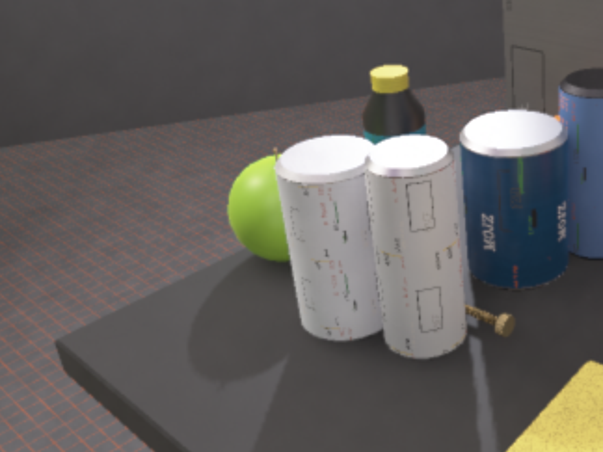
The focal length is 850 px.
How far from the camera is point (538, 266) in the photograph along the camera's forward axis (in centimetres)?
56.9

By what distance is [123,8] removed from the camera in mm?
2863

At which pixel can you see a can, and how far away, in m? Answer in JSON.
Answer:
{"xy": [417, 246], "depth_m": 0.490}

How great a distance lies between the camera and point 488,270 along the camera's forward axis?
0.582 metres

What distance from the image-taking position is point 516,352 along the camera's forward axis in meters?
0.524
